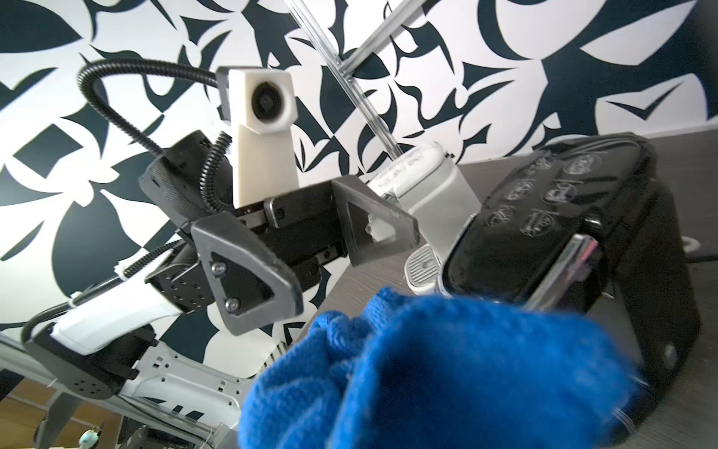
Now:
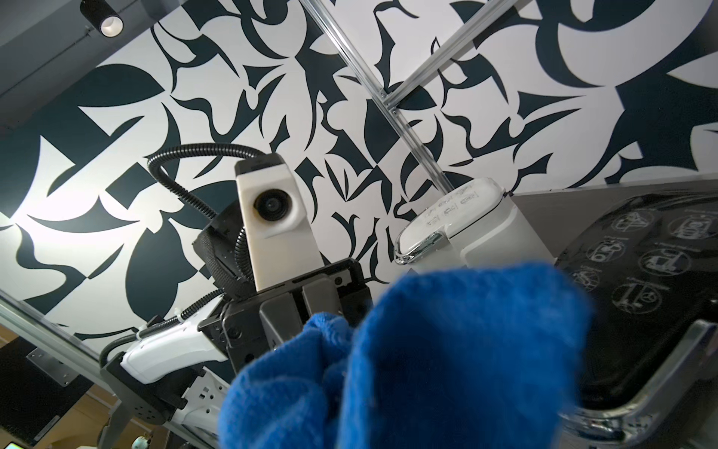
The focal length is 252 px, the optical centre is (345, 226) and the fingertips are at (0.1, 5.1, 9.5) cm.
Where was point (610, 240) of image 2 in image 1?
[523, 182]
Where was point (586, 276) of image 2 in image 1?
[502, 212]
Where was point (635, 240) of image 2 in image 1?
[541, 181]
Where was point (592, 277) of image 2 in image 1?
[507, 212]
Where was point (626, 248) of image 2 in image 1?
[534, 187]
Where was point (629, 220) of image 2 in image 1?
[537, 165]
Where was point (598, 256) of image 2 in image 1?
[513, 195]
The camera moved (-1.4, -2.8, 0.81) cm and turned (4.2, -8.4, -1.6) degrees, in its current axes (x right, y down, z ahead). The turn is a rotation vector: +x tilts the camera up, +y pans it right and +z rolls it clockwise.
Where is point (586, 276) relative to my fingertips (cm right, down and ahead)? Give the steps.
Same point in image 1: (502, 212)
Lens distortion: small, but non-square pixels can throw off triangulation
Depth: about 19.6 cm
Right of the camera: about 18.8 cm
Down from the camera: about 3.6 cm
From the fingertips = (right, down, depth) - fingertips = (18.8, 3.6, 19.6) - (0.1, 5.1, 9.5) = (18.7, -1.5, 10.1) cm
Would the fingertips close on that exact spot? no
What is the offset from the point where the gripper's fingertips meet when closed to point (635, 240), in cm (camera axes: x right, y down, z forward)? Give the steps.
Same point in image 1: (541, 181)
Lens distortion: small, but non-square pixels can throw off triangulation
Depth: about 19.0 cm
Right of the camera = (x - centre x) * depth / focal length = (635 - 345) * 19.0 / 252 = 21.9 cm
Down from the camera = (y - centre y) * depth / focal length = (240 - 226) * 19.0 / 252 = 1.1 cm
From the fingertips = (right, down, depth) - fingertips = (21.9, 1.1, 19.0) - (0.1, 5.1, 9.5) = (21.8, -4.0, 9.5) cm
Would the fingertips close on that exact spot? no
